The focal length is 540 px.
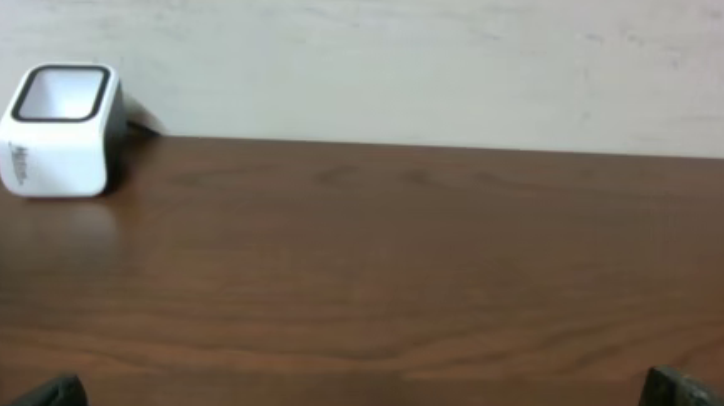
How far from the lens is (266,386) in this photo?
0.998 ft

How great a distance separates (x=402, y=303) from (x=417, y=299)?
0.011 metres

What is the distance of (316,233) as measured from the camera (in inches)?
17.67

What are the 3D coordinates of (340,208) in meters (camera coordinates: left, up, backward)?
(0.020, -0.005, -0.487)

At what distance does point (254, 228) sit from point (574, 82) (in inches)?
14.68

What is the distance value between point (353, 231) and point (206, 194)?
14.3 centimetres

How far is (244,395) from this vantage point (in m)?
0.298

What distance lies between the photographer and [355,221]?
46.9 centimetres

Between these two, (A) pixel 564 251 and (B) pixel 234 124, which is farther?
(B) pixel 234 124

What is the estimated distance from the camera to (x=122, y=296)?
1.195ft

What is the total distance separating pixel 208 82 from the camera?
1.875 feet

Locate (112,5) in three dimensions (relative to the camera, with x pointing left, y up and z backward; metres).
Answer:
(0.244, 0.193, -0.531)

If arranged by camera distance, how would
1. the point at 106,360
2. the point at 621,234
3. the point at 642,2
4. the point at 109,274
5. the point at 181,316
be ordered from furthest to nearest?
the point at 642,2 > the point at 621,234 > the point at 109,274 > the point at 181,316 > the point at 106,360

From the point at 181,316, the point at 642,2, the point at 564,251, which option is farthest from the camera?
the point at 642,2

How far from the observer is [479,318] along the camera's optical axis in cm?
36.8

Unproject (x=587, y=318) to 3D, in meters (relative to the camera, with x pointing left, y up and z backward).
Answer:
(-0.156, -0.080, -0.374)

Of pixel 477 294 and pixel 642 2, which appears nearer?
pixel 477 294

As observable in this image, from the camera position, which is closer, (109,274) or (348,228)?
(109,274)

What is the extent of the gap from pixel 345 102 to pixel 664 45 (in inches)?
13.21

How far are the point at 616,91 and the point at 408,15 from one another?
240 mm

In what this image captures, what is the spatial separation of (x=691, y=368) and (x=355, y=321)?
214 millimetres

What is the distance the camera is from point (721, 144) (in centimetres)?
62.3

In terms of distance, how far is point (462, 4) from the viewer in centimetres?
53.9
